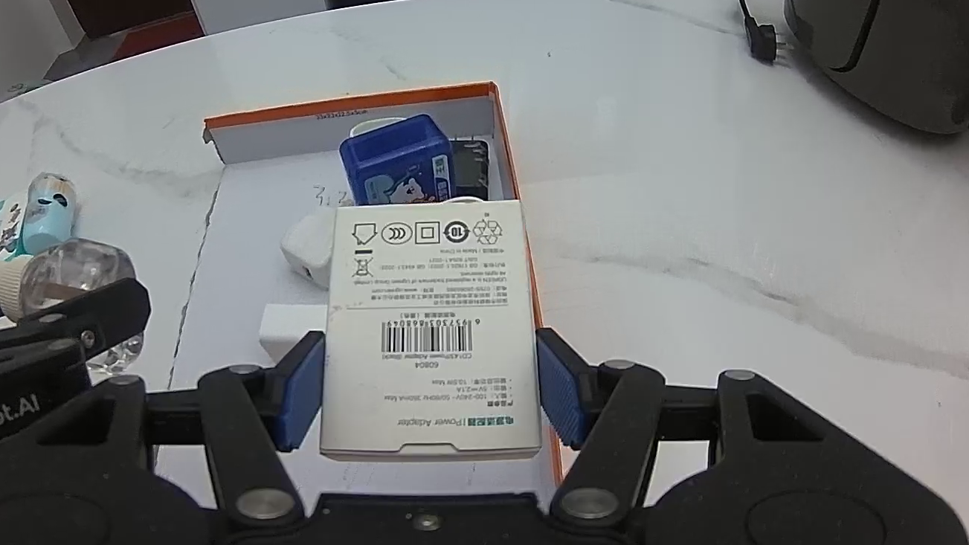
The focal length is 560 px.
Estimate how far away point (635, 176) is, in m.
0.39
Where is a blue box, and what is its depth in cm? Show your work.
Position in the image: (396, 163)
Opposite edges: (349, 183), (451, 151)
Size in pixels = √((451 − 349)² + (183 − 151)²) = 107 px
Real size ≈ 5.7 cm
Depth = focal length × real size ÷ size in pixels = 560 × 5.7 ÷ 107 = 29.8 cm
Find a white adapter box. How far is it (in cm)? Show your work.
Position in the image: (430, 331)
Opposite edges: (326, 334), (533, 329)
Size in pixels = √((533 − 326)² + (334 − 329)²) = 207 px
Real size ≈ 5.1 cm
Depth = focal length × real size ÷ size in pixels = 560 × 5.1 ÷ 207 = 13.8 cm
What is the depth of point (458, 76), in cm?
48.5
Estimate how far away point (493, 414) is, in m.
0.12
